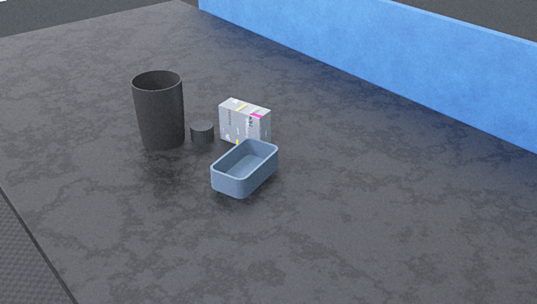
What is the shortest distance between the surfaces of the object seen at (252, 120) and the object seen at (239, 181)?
13 millimetres
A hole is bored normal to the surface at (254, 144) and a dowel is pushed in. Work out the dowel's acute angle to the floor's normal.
89 deg
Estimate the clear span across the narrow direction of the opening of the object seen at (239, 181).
59 millimetres
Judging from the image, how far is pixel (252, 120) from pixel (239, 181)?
139 millimetres
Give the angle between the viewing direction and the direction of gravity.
57 deg
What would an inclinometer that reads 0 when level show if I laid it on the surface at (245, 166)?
0 deg
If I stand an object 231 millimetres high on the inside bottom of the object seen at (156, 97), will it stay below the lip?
No
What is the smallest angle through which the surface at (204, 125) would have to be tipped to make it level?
0 deg
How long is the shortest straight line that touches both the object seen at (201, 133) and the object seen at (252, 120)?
11 millimetres
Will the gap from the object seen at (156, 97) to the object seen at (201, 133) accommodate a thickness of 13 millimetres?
No
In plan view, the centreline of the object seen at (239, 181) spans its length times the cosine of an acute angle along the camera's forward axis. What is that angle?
31 deg
